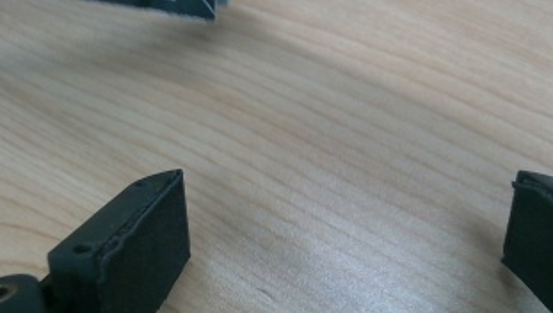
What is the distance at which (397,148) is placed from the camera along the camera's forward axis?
4.59 inches

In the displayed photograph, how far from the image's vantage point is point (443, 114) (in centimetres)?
12.1

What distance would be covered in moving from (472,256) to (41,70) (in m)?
0.153

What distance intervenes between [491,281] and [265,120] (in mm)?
80

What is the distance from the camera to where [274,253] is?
104 mm

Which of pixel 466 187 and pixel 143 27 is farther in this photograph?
pixel 143 27

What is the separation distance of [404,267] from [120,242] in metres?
0.070

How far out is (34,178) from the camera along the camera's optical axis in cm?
12.2

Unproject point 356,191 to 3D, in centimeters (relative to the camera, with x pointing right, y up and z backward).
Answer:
(2.3, -1.0, -11.1)

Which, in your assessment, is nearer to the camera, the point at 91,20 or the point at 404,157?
the point at 404,157

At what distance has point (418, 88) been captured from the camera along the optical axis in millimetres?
127

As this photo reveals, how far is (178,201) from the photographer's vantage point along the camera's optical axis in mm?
84

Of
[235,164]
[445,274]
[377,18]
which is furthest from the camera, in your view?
[377,18]

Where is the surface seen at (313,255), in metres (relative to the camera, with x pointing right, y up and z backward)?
(0.010, -0.027, -0.103)

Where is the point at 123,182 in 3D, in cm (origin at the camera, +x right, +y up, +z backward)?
(-4.5, -0.8, -11.9)

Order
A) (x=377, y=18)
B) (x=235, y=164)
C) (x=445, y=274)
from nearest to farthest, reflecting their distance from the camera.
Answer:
(x=445, y=274), (x=235, y=164), (x=377, y=18)

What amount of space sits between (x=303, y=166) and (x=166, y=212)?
0.161 ft

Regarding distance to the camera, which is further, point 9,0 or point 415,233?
point 9,0

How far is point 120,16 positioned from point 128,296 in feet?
0.403

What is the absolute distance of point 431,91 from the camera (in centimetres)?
12.6

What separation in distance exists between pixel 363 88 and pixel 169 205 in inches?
3.08

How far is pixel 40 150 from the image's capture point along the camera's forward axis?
0.127m

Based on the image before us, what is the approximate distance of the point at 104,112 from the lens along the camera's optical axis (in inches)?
5.22
